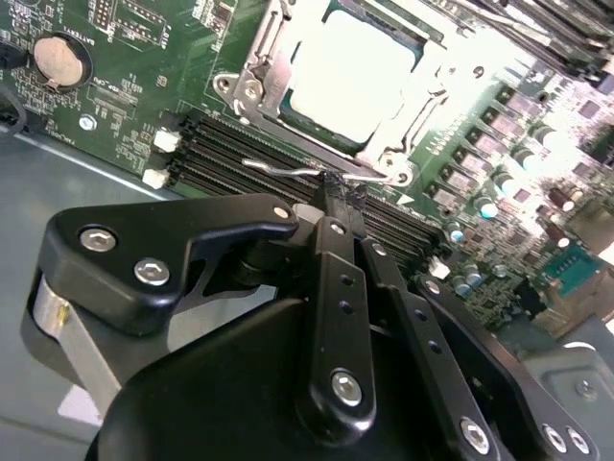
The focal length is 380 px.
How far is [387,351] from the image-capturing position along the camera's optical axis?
86 millimetres

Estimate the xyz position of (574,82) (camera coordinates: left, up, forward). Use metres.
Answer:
(-0.114, 0.062, 0.160)

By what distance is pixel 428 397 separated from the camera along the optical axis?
7.0 centimetres

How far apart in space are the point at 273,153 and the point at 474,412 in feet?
0.46

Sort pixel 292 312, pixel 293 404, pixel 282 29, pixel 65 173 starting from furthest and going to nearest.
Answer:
pixel 65 173, pixel 282 29, pixel 292 312, pixel 293 404

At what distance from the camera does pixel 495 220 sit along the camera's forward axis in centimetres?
19.8

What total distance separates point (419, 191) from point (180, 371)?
157 millimetres

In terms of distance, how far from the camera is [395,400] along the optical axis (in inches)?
2.90

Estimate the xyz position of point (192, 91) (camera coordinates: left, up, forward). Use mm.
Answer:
(51, 61, 170)

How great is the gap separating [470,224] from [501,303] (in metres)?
0.06

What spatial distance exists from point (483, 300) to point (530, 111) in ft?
0.37

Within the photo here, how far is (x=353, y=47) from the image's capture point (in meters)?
0.15

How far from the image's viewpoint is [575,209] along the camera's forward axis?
0.19 m

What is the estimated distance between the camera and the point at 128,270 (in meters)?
0.07

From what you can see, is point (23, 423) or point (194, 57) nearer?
point (23, 423)

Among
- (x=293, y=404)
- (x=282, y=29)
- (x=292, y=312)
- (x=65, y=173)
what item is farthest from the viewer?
(x=65, y=173)

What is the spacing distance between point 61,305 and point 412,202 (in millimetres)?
162

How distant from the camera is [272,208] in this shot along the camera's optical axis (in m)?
0.11

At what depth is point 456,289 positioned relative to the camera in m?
0.21

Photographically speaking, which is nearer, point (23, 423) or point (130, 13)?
point (23, 423)

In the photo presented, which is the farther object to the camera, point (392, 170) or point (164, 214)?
point (392, 170)

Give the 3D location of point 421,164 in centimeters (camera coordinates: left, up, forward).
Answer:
(-5.6, 3.1, 18.3)

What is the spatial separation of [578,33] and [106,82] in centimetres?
19.8
